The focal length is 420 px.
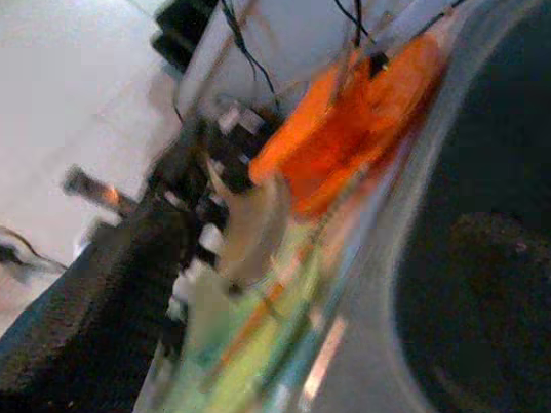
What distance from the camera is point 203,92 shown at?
31.79 inches

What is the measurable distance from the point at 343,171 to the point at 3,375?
0.36 meters

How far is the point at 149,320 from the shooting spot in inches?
3.07

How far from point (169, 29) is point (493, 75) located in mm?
586

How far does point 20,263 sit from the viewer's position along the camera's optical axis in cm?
69.9

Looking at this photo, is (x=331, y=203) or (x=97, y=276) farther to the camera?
(x=331, y=203)

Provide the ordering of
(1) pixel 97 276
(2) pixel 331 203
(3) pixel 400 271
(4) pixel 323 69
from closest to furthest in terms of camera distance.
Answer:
(1) pixel 97 276, (3) pixel 400 271, (2) pixel 331 203, (4) pixel 323 69

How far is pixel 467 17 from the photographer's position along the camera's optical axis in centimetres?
38.2

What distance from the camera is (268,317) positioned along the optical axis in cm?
32.7

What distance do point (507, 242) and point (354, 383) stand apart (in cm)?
14.3

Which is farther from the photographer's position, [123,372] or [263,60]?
[263,60]

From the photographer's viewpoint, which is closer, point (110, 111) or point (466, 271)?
point (466, 271)

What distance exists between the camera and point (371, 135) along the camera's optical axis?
0.41 metres

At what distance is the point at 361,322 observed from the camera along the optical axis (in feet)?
0.74

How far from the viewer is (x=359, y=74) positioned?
0.37 m

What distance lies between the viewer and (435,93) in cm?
33.7

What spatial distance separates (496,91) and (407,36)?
8.62 inches

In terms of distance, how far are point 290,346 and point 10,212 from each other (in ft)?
2.06

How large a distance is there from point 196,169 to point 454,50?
0.25 m

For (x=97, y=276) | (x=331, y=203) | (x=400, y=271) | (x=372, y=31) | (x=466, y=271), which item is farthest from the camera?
(x=372, y=31)

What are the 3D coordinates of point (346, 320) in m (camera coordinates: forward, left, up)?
(0.238, -0.041, -0.065)

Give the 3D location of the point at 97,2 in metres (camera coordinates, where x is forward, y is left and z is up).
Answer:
(0.795, 0.343, 0.395)

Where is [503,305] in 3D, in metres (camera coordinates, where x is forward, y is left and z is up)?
(0.078, -0.044, -0.019)
